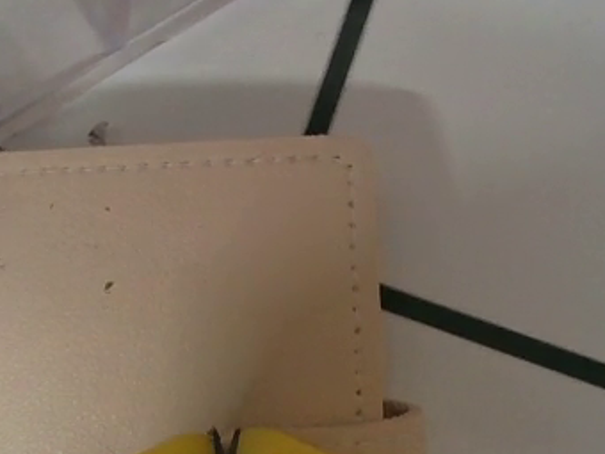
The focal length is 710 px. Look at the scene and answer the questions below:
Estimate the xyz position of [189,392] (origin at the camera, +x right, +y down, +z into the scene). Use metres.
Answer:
(-0.016, 0.023, 0.096)

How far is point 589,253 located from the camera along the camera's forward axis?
0.382 feet

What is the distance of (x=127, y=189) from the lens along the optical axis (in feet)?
0.318

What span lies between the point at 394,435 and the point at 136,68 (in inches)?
2.80

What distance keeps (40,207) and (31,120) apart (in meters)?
0.028

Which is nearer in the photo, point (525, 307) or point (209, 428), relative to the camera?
point (209, 428)

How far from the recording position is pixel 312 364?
9.7 centimetres

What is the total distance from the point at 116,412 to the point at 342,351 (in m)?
0.032

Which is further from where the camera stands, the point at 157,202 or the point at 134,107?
the point at 134,107

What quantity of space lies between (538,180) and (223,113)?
5.2 cm

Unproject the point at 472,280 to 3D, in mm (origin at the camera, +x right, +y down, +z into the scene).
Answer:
(27, 8, 117)

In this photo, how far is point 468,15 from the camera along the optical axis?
11.6 centimetres

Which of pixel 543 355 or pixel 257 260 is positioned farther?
pixel 543 355

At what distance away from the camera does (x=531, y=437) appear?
0.117 m

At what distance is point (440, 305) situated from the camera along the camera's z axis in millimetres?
117

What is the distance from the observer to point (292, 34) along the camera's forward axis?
11.6 centimetres

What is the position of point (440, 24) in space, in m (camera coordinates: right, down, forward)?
(0.022, -0.033, 0.116)

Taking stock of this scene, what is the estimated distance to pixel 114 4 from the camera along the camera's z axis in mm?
116

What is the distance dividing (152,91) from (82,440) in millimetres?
57

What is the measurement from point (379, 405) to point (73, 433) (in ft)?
0.140

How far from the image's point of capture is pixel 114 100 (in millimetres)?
117
